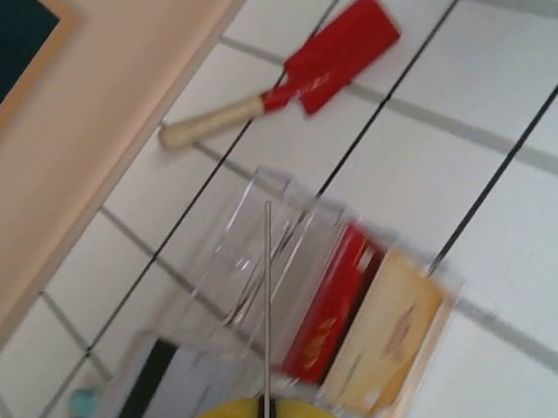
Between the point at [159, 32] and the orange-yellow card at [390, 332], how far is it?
36.1 cm
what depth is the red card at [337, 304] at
26.5 cm
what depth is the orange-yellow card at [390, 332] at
27.2 cm
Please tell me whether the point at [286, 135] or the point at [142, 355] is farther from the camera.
the point at [286, 135]
